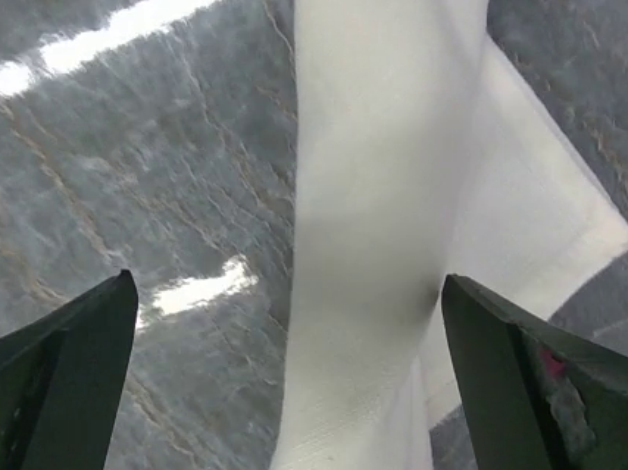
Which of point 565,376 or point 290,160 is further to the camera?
point 290,160

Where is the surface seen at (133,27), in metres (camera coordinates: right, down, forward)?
(-0.059, -0.068, 0.181)

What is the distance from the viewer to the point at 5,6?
180 mm

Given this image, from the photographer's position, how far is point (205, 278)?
20.2 cm

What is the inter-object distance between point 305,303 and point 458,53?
0.082 m

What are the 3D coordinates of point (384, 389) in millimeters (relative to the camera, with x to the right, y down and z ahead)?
(20, 44, 167)

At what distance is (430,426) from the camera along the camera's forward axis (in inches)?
8.50

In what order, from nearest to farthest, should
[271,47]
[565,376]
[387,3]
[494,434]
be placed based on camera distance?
[565,376], [494,434], [387,3], [271,47]

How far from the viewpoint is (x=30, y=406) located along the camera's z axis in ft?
0.297

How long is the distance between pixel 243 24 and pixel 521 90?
0.302 ft

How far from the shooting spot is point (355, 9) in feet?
0.483

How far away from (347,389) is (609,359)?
0.086 meters

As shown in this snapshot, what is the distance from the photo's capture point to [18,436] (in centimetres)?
8.7

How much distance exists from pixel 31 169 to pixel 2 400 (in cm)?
13.2

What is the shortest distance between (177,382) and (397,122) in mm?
127

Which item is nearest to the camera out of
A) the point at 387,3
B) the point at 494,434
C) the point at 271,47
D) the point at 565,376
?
the point at 565,376

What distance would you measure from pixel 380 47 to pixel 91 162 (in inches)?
4.15

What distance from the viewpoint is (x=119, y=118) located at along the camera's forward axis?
0.619 ft

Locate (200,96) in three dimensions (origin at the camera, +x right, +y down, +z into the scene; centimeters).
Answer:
(-3.7, -4.6, 18.7)

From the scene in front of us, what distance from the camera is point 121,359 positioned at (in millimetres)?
137

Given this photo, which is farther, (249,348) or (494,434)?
(249,348)

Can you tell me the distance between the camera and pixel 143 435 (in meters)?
0.218

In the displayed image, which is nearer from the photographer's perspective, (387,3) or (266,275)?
(387,3)
